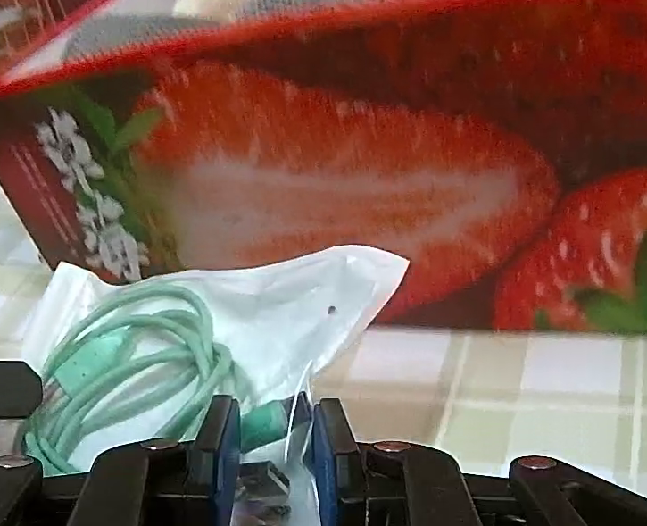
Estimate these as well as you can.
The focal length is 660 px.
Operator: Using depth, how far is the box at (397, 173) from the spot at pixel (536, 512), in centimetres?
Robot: 14.9cm or so.
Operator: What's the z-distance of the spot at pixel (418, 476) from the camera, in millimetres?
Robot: Roughly 84mm.
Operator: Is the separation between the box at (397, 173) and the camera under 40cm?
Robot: yes
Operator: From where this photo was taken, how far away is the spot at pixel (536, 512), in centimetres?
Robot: The spot at pixel (536, 512) sits about 7.5cm away.
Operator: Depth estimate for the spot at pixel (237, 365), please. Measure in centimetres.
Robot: I'd estimate 17.2cm.
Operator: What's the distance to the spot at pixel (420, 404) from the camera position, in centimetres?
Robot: I'd say 23.0cm.
